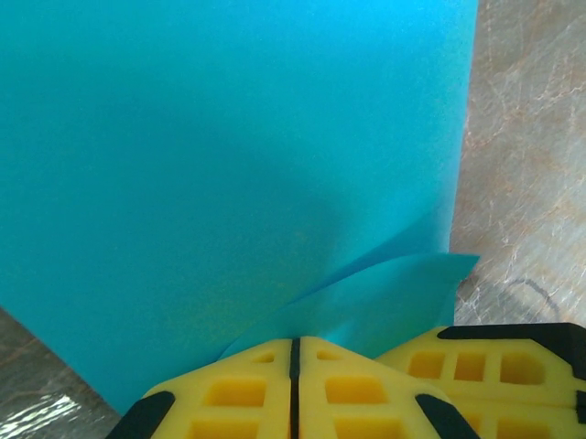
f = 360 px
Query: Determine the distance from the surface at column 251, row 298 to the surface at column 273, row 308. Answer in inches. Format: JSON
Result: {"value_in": 0.3}
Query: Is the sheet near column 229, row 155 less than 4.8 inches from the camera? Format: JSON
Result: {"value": true}
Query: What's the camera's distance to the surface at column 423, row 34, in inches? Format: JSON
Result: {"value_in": 2.7}
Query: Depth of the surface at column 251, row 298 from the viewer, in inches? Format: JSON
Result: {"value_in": 3.0}
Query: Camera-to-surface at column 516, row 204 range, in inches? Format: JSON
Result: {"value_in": 5.2}
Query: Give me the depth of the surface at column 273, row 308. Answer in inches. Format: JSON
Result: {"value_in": 3.2}
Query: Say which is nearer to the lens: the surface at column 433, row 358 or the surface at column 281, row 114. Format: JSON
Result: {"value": "surface at column 281, row 114"}
